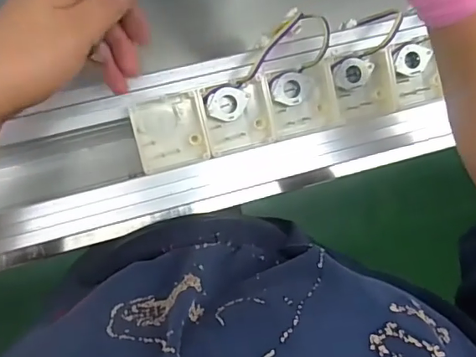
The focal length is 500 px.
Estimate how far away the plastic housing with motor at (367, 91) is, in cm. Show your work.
Edge pixels: (354, 53), (369, 118)
Physical size: about 5.2 cm
Apparent size = sqrt((369 - 354)^2 + (118 - 53)^2) = 67 px
Depth = focal length * physical size / apparent size = 500 * 5.2 / 67 = 38.8 cm
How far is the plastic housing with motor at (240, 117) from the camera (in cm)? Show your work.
Edge pixels: (229, 82), (245, 149)
Physical size: about 5.2 cm
Apparent size = sqrt((245 - 229)^2 + (149 - 82)^2) = 69 px
Depth = focal length * physical size / apparent size = 500 * 5.2 / 69 = 37.7 cm
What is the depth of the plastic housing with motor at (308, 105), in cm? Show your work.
Edge pixels: (271, 109), (335, 92)
Physical size: about 5.0 cm
Apparent size = sqrt((335 - 271)^2 + (109 - 92)^2) = 66 px
Depth = focal length * physical size / apparent size = 500 * 5.0 / 66 = 37.9 cm
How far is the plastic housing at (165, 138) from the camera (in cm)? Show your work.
Edge pixels: (160, 97), (178, 167)
Physical size: about 5.3 cm
Apparent size = sqrt((178 - 160)^2 + (167 - 97)^2) = 72 px
Depth = focal length * physical size / apparent size = 500 * 5.3 / 72 = 36.8 cm
